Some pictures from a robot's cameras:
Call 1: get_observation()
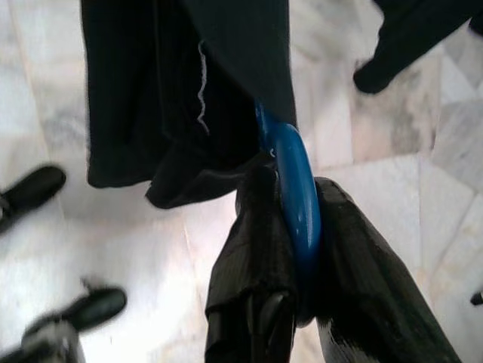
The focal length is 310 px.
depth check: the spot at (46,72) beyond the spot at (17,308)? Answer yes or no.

yes

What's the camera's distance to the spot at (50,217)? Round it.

25 inches

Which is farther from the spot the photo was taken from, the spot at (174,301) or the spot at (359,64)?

the spot at (359,64)

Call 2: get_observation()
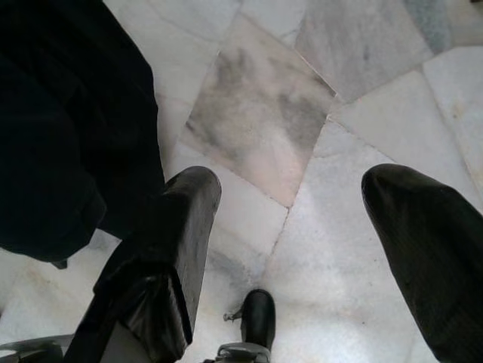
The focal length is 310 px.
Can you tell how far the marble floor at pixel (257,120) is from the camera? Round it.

27 inches

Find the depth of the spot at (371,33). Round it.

28 inches

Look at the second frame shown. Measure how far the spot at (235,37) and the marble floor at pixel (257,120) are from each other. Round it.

9 inches

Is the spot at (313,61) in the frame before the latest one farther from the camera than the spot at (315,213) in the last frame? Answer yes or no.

yes

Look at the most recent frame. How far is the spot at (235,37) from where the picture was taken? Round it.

29 inches

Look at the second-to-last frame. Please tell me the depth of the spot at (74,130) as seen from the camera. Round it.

27 inches

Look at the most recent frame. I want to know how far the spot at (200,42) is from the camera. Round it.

30 inches

